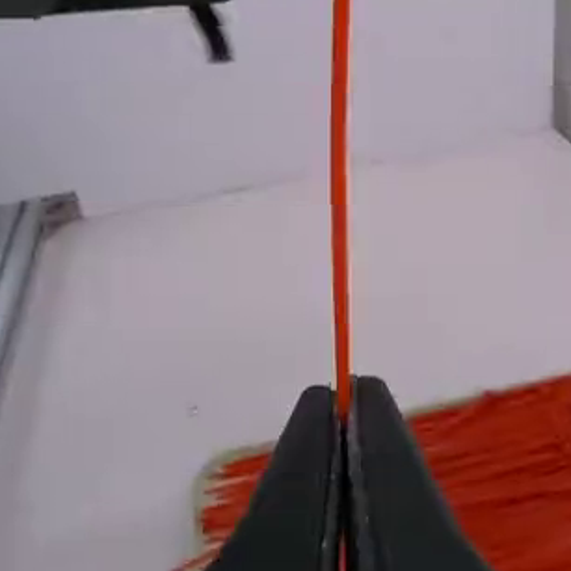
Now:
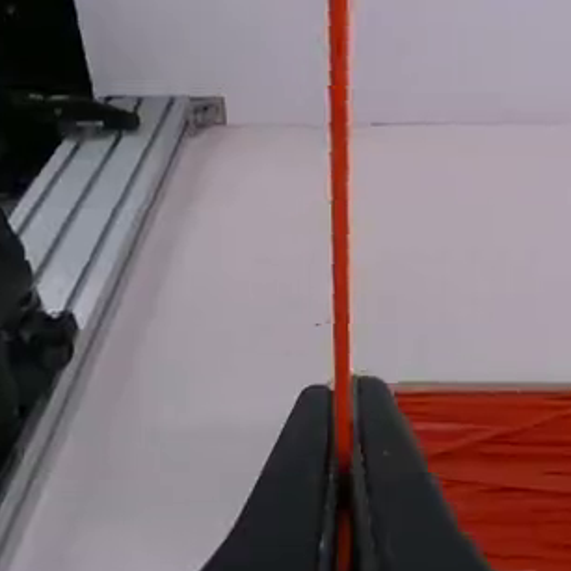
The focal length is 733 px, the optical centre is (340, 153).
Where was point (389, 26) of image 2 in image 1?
[226, 98]
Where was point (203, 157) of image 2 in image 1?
[63, 256]
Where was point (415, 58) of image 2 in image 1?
[256, 123]
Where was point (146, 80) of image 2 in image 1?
out of view
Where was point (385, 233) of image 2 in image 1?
[253, 297]
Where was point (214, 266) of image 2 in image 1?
[89, 365]
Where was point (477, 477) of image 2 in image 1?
hidden
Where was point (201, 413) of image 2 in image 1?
[96, 516]
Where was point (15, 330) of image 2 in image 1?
out of view
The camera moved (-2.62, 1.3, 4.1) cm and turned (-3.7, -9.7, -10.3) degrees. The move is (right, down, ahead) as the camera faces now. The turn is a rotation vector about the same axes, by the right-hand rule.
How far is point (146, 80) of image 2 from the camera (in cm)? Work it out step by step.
In image 1: out of view, so can't triangulate
Estimated depth ≈ 87.2 cm
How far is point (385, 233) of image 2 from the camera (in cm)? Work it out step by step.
In image 1: (253, 297)
Lens distortion: small
Without the rotation = (253, 297) rotated by (3.7, 9.7, 10.3) degrees = (357, 241)
Shift in x = 357 − 385 = -28 px
Pixels from centre = 357 − 340 = 17 px
Depth = (focal length × move right − pixels from centre × move ahead) / shift = (733 × (-2.62) − 17 × 4.1) / (-28) = (-1920.46 − 69.7) / (-28) = -1990.16 / (-28) = 71.1 cm
